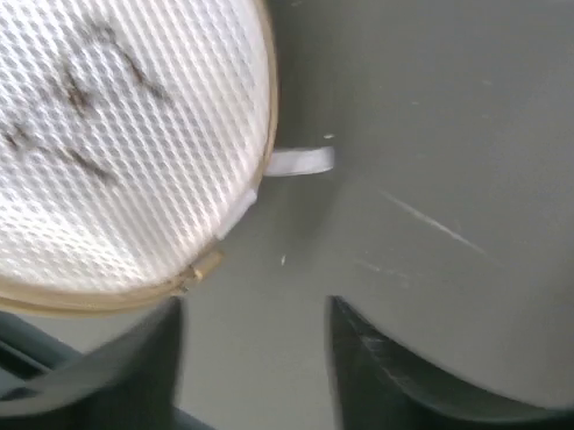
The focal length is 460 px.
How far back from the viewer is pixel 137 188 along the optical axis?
6.60 inches

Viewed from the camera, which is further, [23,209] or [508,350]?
[508,350]

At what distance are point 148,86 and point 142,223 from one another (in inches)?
1.99

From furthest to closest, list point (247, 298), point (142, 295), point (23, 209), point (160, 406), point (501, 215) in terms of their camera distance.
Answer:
point (247, 298) → point (501, 215) → point (142, 295) → point (23, 209) → point (160, 406)

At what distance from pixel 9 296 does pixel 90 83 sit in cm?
8.7

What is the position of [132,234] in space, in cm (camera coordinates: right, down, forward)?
(-6.0, 0.7, 17.3)

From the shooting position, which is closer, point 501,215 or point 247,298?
point 501,215

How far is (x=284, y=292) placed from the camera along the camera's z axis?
10.31 inches

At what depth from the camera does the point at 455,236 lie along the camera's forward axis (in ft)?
0.809

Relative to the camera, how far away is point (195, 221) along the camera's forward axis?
17.9cm

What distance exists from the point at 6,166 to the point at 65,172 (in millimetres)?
19

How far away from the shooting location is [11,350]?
29.5 cm

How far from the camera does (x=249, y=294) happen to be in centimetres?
26.4

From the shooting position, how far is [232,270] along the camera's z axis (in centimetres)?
26.2

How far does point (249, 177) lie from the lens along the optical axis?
180 mm

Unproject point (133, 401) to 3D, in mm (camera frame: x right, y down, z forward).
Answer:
(-28, 34, 80)

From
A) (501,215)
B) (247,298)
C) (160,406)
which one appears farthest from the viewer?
(247,298)

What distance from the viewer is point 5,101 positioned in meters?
0.146

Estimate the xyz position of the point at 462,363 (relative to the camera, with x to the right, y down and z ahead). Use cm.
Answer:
(10.1, 8.5, 26.0)

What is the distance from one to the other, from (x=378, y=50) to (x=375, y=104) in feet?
0.084

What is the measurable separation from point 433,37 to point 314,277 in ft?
0.448

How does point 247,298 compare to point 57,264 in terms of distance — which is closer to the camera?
point 57,264

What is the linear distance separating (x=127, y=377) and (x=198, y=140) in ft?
0.347
